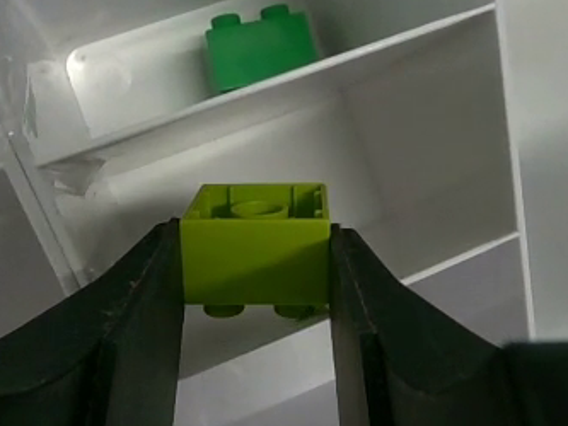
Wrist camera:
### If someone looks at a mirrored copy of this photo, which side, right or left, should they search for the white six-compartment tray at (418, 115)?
left

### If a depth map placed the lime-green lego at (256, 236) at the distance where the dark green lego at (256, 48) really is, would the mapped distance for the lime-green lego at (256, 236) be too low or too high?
too high

